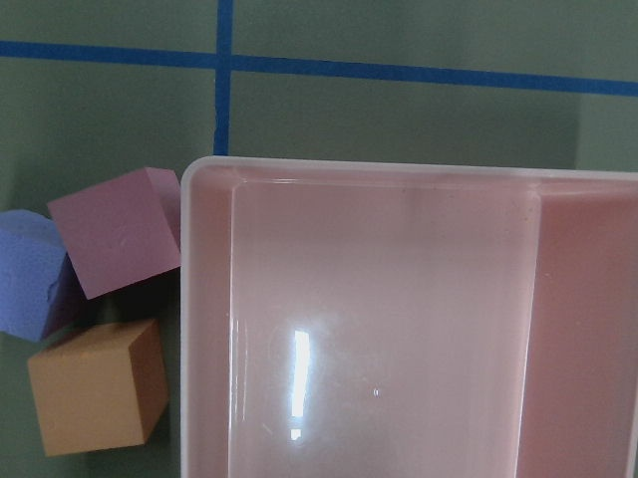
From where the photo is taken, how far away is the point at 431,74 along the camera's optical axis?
0.316m

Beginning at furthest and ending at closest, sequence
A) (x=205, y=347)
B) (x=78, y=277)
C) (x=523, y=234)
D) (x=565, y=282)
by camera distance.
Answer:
(x=523, y=234)
(x=565, y=282)
(x=78, y=277)
(x=205, y=347)

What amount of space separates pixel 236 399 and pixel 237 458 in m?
0.046

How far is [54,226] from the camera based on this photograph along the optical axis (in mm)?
293

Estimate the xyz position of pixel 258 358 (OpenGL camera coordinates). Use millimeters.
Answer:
(-43, -87, -330)

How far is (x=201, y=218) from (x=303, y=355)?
0.458 ft

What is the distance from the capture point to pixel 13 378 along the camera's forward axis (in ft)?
1.064

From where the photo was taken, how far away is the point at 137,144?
31.0 cm

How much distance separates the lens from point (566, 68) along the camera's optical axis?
321 mm

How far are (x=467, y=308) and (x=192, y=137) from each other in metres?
0.228

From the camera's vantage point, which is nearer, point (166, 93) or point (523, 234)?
point (166, 93)

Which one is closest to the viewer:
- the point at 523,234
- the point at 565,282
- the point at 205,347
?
the point at 205,347

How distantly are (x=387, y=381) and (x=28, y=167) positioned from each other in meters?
0.291

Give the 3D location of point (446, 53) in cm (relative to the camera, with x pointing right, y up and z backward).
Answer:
(8.7, 12.6, -31.5)

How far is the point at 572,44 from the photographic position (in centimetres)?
32.0

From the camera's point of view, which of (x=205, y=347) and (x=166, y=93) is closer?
(x=205, y=347)

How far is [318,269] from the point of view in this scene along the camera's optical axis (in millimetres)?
325

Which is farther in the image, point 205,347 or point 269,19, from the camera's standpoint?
point 269,19

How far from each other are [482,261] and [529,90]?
12.5cm

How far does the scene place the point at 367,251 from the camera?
0.325 meters

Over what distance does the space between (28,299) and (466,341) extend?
287 millimetres

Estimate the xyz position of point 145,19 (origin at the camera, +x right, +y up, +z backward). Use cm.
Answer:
(-11.4, 14.3, -30.1)

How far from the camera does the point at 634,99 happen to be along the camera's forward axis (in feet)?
1.073
